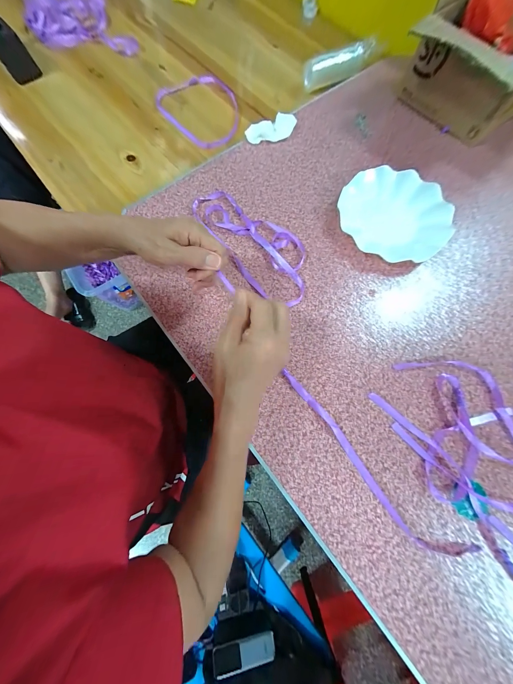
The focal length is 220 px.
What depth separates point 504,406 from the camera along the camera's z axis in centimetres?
29.6

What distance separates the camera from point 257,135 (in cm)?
42.1

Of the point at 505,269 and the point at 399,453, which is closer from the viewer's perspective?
the point at 399,453

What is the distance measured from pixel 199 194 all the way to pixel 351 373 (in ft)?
1.34

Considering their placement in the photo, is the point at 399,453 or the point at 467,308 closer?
the point at 399,453

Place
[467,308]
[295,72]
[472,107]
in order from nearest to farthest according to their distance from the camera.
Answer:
[467,308] < [472,107] < [295,72]

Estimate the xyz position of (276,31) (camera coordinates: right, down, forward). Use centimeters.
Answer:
(5.8, -89.5, 62.2)

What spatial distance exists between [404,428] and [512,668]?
254 mm

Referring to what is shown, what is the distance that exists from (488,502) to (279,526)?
898 mm

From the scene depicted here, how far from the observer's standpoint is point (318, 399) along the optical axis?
12.05 inches

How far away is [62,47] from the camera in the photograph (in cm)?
53.5

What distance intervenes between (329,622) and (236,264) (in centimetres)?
112.5

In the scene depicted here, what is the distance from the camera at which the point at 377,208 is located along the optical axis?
0.36 meters

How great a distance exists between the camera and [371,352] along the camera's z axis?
0.32 meters

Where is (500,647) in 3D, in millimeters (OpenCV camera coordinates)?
(268, 337, 238)

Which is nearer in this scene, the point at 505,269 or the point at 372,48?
the point at 505,269

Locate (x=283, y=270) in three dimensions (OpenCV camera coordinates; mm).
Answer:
(44, -117, 354)

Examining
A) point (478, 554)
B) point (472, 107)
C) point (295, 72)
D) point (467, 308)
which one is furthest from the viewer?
point (295, 72)

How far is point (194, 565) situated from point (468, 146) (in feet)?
2.58

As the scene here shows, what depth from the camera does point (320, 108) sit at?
0.44m

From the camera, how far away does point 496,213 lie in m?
0.38

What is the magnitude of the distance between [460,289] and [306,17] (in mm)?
839

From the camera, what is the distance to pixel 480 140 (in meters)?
0.41
